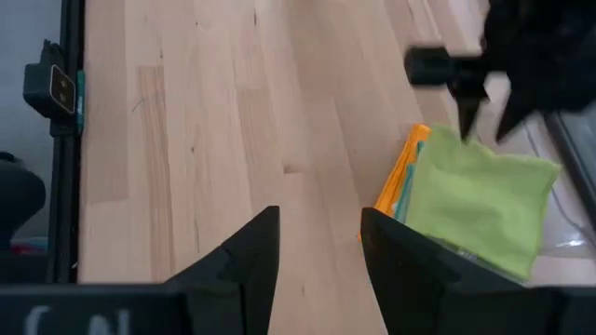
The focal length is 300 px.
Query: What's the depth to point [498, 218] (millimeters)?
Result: 364 millimeters.
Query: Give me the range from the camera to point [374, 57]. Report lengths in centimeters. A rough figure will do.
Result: 50 centimeters.
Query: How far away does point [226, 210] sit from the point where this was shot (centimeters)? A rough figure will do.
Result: 37 centimeters.
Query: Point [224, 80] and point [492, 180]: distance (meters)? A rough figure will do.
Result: 0.38 meters.
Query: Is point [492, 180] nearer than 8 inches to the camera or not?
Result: No.
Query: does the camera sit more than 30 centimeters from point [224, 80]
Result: Yes.
